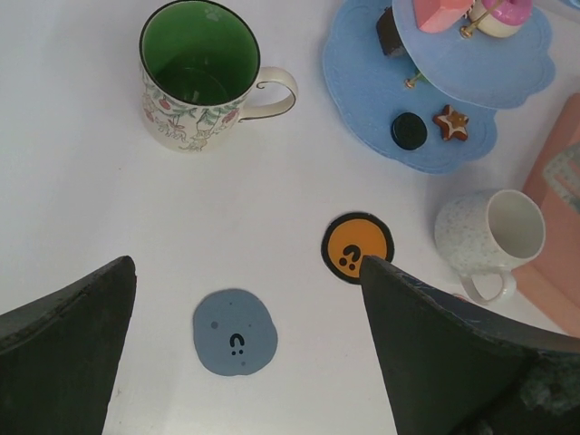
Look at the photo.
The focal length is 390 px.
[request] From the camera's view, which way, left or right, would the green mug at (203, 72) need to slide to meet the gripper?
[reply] right
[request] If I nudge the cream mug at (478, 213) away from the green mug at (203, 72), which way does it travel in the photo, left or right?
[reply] right
